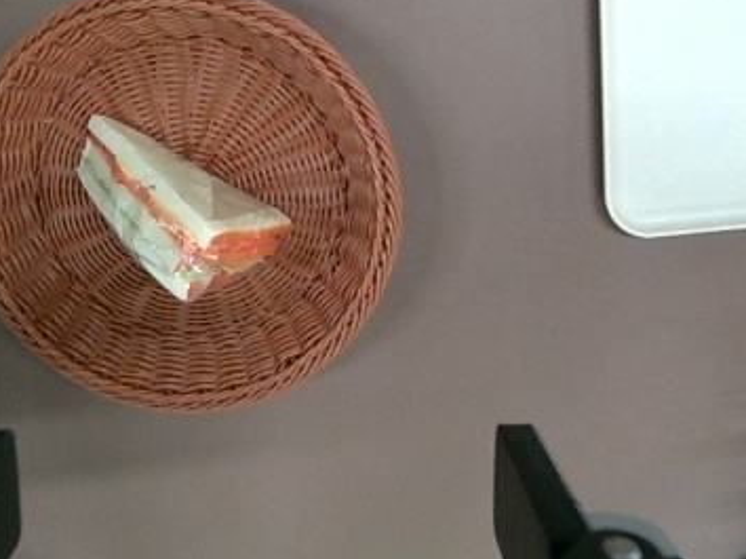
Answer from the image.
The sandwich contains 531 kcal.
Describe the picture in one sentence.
A sandwich wedge lies in a round brown wicker basket on a greyish surface, with part of a white tray-like object at the upper right and dark gripper parts at the bottom edge.
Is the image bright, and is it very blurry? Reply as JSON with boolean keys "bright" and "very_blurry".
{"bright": true, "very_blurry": false}
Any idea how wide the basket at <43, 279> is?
roughly 11.5 inches
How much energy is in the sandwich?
531 kcal
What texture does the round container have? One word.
Woven
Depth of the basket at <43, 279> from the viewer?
Maybe 22.8 inches.
